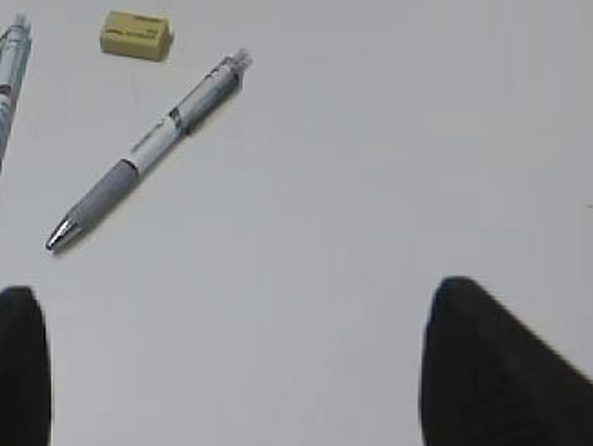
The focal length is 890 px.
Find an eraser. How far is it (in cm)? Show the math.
Pixel: (137, 35)
Edge pixels: (103, 30), (170, 41)
Size in pixels = sqrt((170 - 103)**2 + (41 - 30)**2) = 68 px
True size ~ 3.5 cm
Depth = focal length * true size / size in pixels = 890 * 3.5 / 68 = 45.8 cm
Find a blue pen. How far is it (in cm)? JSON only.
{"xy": [11, 52], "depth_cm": 45.9}
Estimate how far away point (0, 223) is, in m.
0.40
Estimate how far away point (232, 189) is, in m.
0.41
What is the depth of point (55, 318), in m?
0.37
